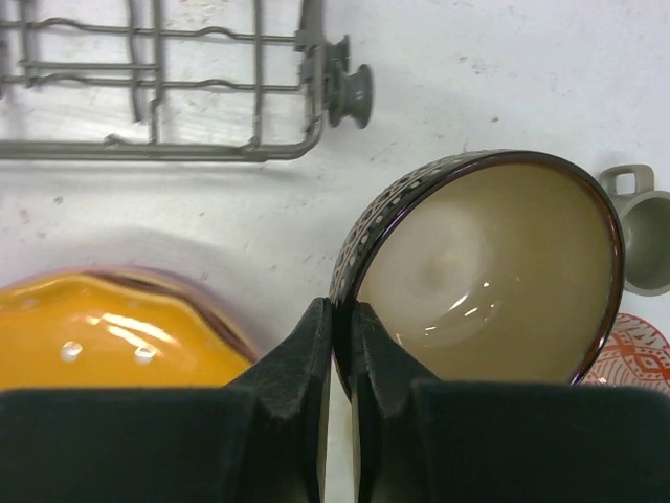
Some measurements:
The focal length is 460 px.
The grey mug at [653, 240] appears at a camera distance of 0.304 m.
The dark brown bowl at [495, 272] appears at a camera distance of 0.194 m.
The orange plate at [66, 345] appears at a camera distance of 0.233 m.
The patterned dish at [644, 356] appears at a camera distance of 0.302 m.
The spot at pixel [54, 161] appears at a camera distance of 0.267 m.
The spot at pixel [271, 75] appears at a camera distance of 0.281 m.
